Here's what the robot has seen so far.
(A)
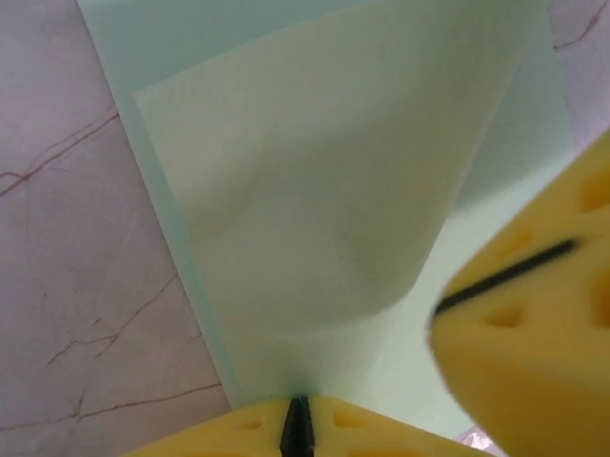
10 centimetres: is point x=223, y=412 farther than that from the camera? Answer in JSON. {"answer": false}
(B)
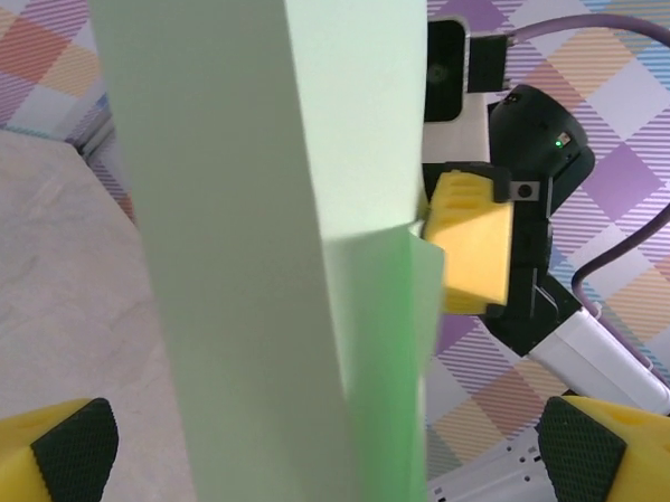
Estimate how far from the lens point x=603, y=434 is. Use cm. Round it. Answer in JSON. {"answer_cm": 7}
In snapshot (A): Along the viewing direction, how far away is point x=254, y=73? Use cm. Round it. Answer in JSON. {"answer_cm": 8}
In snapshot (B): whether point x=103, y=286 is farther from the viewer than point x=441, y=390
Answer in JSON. {"answer": false}
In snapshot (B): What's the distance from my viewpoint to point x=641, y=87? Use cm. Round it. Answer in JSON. {"answer_cm": 66}
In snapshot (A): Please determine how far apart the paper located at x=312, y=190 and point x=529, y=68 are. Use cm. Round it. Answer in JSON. {"answer_cm": 6}
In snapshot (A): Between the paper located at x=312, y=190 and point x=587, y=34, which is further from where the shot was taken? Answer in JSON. {"answer": "point x=587, y=34"}
